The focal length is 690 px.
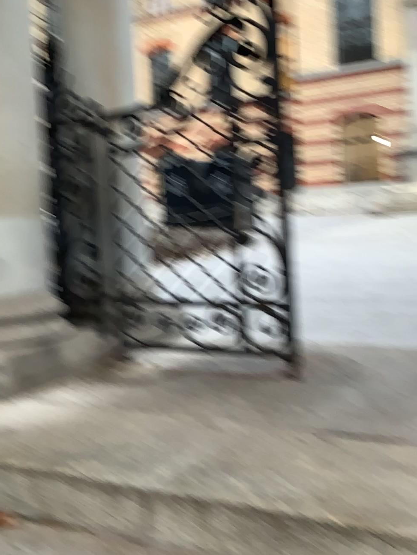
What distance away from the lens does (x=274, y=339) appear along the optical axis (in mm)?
2758

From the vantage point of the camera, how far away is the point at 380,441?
6.10 ft

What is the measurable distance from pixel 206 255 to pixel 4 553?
4.75ft

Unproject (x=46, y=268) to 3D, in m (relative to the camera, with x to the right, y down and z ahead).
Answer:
(-0.67, -0.04, 2.84)

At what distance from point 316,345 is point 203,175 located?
95 cm

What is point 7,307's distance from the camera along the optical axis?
2.64m

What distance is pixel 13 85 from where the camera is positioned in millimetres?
2655

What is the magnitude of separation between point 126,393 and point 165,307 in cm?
73

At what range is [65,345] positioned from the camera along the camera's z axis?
2.93 meters

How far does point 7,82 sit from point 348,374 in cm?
173

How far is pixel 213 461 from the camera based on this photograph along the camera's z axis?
1786 millimetres

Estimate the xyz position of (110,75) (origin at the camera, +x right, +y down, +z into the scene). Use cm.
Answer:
(-47, -98, 325)

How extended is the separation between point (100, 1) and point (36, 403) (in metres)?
1.95

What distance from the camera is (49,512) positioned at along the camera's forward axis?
1.81 metres

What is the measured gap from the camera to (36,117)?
276 centimetres

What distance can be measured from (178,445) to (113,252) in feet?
5.16

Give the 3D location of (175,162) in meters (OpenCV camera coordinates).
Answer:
(-0.14, -0.48, 2.81)

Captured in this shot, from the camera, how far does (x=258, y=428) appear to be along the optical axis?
2019 mm
